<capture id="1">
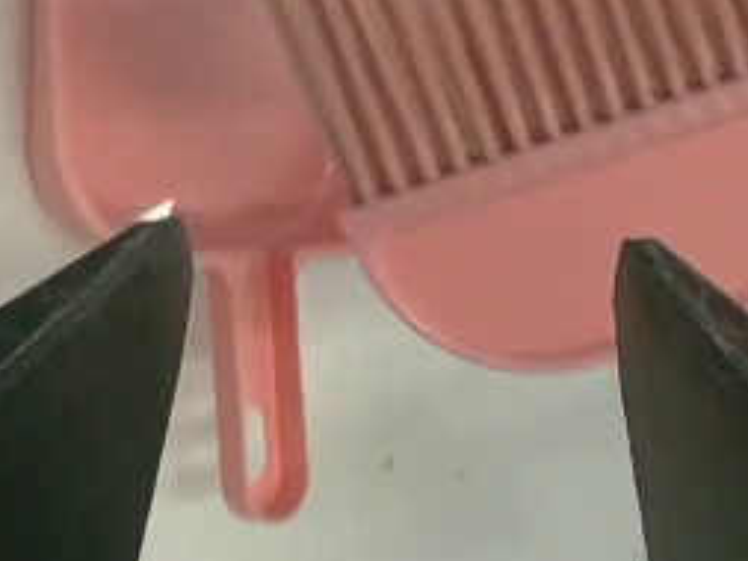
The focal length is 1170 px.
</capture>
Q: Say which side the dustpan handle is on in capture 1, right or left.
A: Left
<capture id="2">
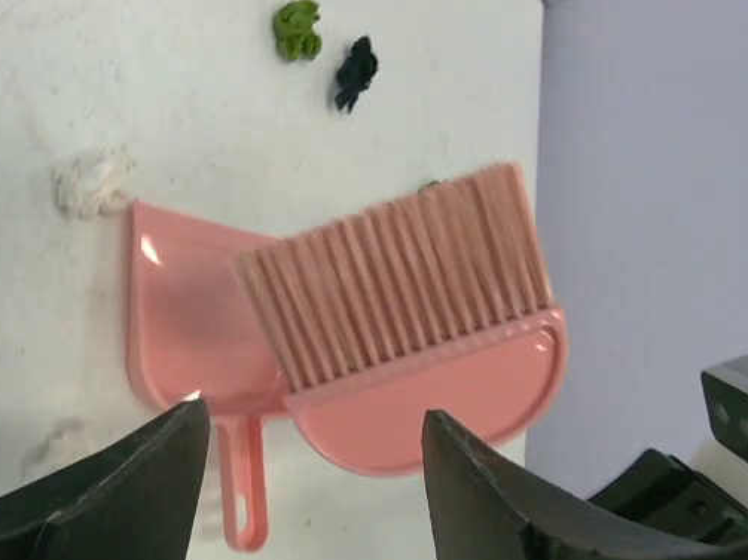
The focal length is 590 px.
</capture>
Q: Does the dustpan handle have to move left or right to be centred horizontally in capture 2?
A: Right
